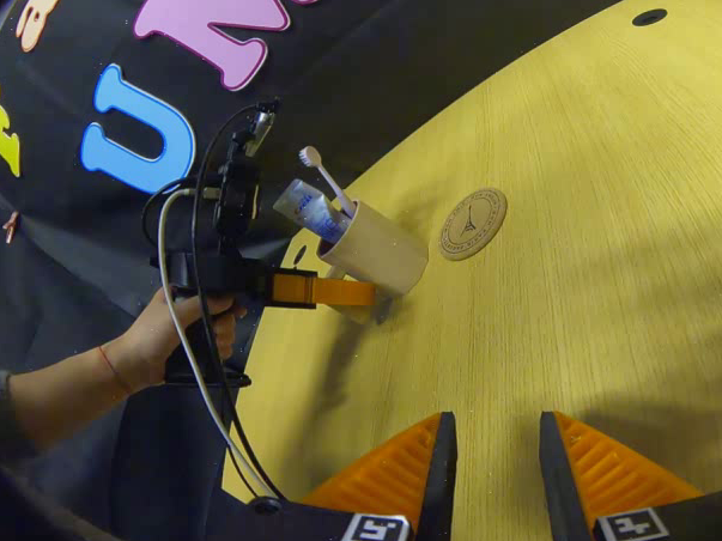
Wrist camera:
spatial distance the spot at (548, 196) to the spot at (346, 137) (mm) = 522
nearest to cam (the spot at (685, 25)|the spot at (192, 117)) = spot at (685, 25)
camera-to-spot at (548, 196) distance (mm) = 290
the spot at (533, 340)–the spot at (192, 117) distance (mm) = 747
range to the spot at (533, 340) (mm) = 231
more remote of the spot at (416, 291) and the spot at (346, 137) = spot at (346, 137)
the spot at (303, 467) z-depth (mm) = 403
